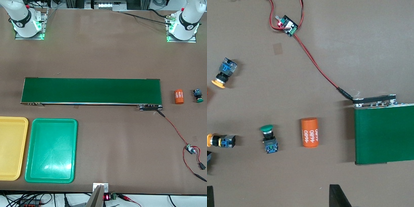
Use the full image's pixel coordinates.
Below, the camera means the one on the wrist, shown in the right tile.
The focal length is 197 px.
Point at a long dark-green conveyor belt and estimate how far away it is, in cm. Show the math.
Location: (400, 132)
Edge pixels: (398, 104), (402, 160)
Span in pixels = √((402 − 398)² + (160 − 104)²) = 56 px
True span ≈ 15.1 cm
Distance from the camera = focal length × true span ÷ span in pixels = 197 × 15.1 ÷ 56 = 53.1 cm
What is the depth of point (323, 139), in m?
0.59
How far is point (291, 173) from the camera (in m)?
0.61
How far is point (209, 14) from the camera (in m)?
0.53
